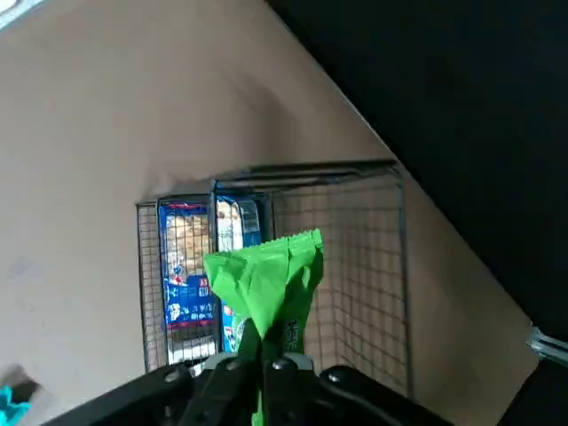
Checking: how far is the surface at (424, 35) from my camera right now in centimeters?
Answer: 46.7 centimeters.
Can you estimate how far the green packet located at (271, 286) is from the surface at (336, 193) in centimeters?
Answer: 53.1 centimeters.
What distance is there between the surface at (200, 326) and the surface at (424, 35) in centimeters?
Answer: 55.3 centimeters.
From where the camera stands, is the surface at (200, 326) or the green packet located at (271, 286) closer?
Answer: The green packet located at (271, 286).
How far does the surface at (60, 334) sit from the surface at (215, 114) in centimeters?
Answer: 42.7 centimeters.
